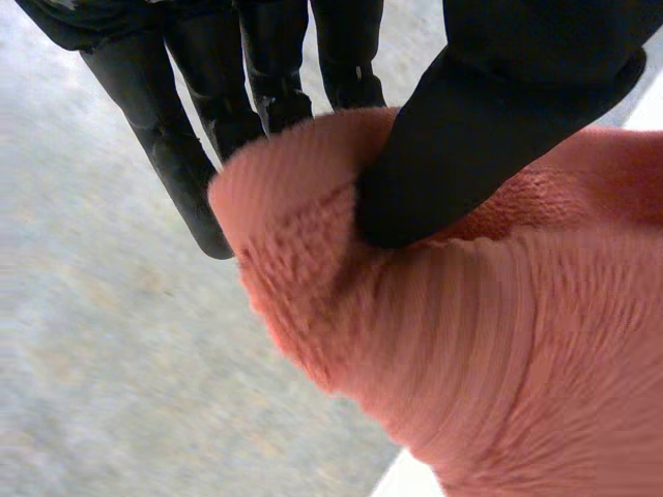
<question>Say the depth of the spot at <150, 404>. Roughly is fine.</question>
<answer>51 cm.</answer>
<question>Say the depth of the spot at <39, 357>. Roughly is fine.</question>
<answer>50 cm.</answer>
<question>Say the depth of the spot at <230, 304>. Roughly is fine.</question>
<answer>55 cm.</answer>
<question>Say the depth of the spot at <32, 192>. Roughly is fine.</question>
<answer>53 cm.</answer>
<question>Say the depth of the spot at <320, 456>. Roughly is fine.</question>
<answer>53 cm.</answer>
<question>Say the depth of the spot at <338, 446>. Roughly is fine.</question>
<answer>53 cm.</answer>
